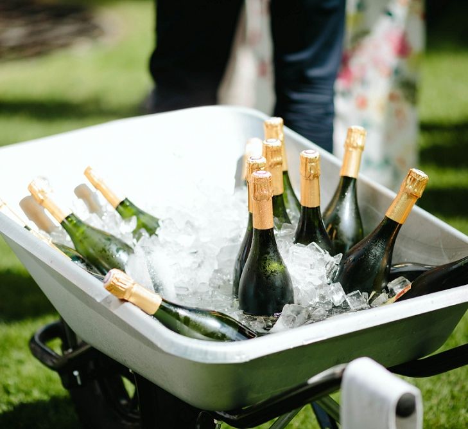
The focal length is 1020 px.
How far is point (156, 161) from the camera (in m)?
2.159
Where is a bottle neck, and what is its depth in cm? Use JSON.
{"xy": [401, 206], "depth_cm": 173.3}
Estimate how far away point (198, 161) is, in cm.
219.5
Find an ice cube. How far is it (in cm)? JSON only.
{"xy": [291, 317], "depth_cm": 165.9}
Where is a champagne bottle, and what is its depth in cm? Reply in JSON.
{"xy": [176, 312], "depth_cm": 169.1}
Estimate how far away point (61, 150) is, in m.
2.059
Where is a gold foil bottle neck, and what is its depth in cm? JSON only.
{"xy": [131, 291], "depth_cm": 153.7}
